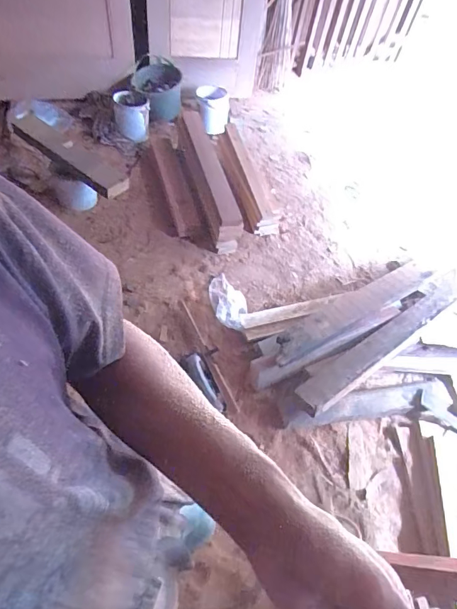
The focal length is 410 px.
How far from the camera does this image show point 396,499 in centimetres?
132.2

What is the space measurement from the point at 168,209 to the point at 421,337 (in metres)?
1.169

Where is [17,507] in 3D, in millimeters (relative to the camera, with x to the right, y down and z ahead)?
(-104, 100, 202)

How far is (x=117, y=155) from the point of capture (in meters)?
1.935

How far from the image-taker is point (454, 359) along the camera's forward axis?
154.7 cm

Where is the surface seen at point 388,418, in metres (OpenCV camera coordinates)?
(0.570, 0.407, 1.467)

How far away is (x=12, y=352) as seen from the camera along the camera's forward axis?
216 millimetres

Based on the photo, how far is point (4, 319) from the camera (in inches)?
8.61

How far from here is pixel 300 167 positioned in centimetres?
223.5

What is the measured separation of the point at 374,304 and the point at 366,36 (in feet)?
4.746

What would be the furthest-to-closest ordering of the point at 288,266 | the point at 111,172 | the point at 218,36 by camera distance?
the point at 218,36 > the point at 288,266 > the point at 111,172

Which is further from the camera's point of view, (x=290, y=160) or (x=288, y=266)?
(x=290, y=160)

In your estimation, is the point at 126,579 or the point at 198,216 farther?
the point at 198,216

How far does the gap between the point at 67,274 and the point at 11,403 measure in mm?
115

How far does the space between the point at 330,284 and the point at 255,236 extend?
40.6cm

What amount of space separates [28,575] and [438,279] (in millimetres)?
1740

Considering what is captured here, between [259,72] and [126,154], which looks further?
[259,72]

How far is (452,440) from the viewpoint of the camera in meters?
1.412

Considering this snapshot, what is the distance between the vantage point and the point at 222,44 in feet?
6.960

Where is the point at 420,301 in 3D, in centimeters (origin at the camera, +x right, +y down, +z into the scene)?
(75.4, -1.4, 162.1)

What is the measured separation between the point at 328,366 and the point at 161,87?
153.4 centimetres

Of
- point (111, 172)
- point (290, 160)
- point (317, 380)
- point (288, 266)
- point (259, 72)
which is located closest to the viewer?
point (317, 380)

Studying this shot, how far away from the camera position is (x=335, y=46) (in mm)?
2143
